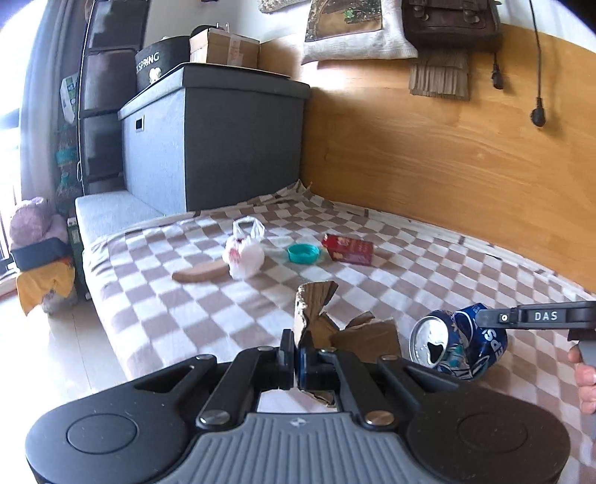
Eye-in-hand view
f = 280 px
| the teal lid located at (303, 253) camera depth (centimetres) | 45.9 |
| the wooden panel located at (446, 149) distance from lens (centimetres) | 48.4 |
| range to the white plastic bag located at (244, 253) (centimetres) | 32.1 |
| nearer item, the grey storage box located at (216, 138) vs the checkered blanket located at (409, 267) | checkered blanket |
